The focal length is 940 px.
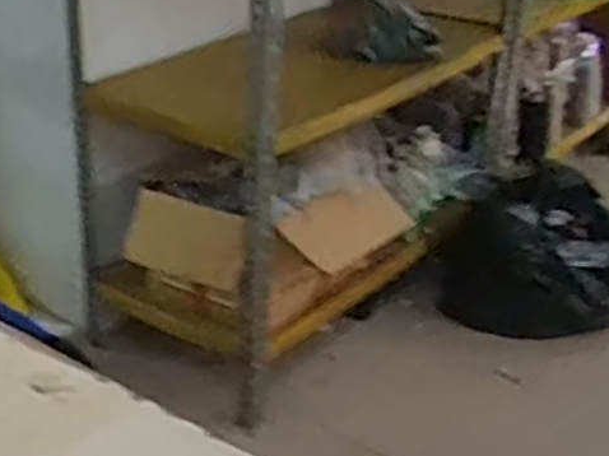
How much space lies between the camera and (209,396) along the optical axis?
2.00 meters

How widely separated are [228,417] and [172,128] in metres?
0.61

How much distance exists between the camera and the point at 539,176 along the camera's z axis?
2485 mm

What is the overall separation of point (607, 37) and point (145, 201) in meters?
1.52

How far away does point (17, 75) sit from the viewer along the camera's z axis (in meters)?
2.02

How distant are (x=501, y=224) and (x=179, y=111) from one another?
34.76 inches

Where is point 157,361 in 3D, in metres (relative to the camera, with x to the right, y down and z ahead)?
(-0.329, 0.298, 2.082)

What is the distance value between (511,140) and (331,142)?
2.470 ft

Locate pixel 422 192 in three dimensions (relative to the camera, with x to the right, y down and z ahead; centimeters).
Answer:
(27.2, -8.0, 221.9)

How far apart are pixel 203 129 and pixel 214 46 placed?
19.6cm

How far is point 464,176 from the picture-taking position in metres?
2.39

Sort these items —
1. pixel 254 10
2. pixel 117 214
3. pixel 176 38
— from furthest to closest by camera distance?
1. pixel 117 214
2. pixel 176 38
3. pixel 254 10

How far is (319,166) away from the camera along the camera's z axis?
82.45 inches

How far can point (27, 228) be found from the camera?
2.20m

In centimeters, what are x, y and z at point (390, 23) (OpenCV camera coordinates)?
(18.4, -44.1, 208.9)

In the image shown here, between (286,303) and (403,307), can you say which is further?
(403,307)

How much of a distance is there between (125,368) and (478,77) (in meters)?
1.11

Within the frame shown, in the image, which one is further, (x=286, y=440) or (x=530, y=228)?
(x=530, y=228)

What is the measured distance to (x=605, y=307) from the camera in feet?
6.88

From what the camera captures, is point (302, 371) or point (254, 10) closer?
point (254, 10)

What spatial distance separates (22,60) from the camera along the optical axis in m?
1.99

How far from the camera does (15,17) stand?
1.95 m

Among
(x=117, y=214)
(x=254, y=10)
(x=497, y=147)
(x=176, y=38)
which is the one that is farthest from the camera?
(x=497, y=147)
